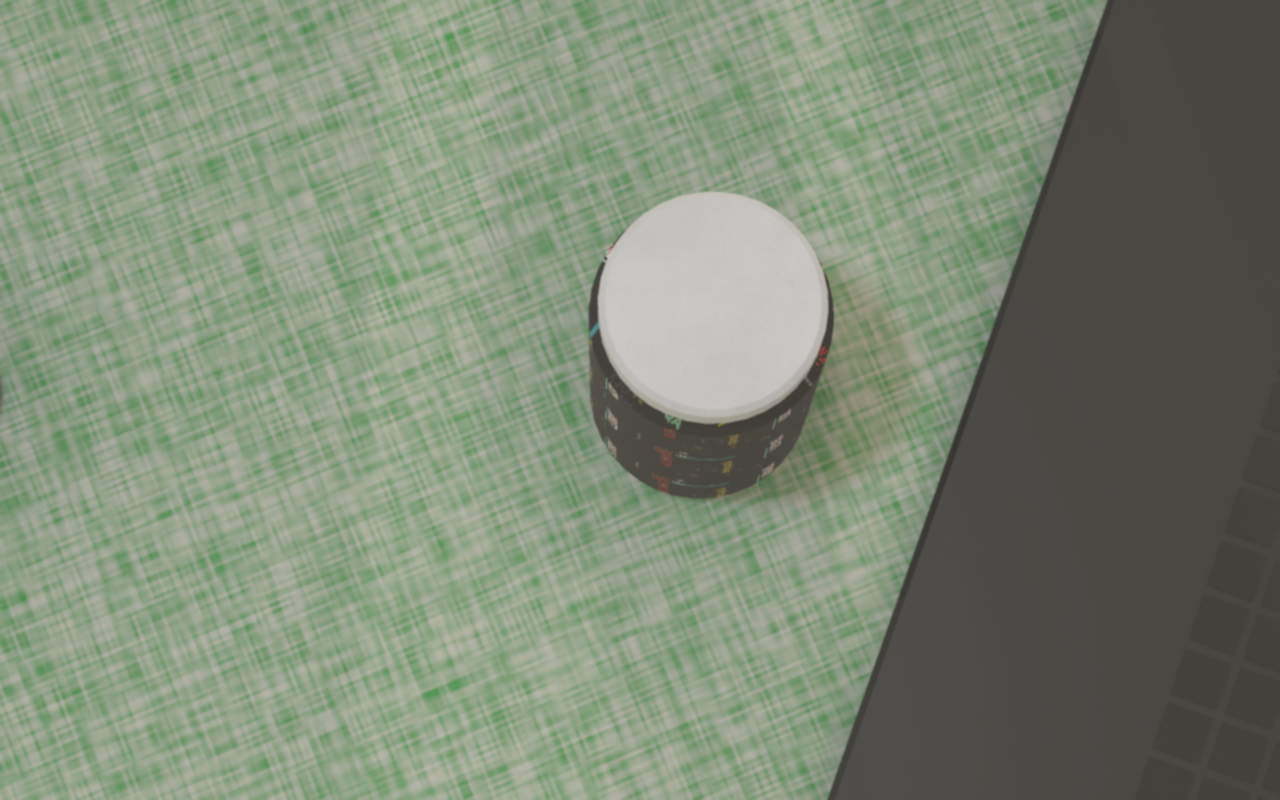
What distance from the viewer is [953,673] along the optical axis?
46.10 inches

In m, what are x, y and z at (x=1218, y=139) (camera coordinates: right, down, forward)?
(0.195, -0.088, 1.203)

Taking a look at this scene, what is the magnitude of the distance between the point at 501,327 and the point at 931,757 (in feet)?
0.67

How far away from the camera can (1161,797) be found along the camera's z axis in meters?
1.16

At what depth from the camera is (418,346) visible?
1.20 meters

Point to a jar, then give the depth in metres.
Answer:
(707, 343), 1.046 metres

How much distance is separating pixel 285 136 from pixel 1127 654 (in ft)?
1.09

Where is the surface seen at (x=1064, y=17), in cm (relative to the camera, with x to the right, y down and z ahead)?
(14.6, -13.1, 122.2)

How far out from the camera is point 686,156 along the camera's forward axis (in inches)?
47.73

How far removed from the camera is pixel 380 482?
46.93 inches

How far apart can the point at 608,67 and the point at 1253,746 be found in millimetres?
315

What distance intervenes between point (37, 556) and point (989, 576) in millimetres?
316

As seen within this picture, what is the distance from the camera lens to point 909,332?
1.20m

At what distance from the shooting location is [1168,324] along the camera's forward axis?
1.19 m

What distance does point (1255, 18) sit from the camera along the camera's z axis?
1.21m
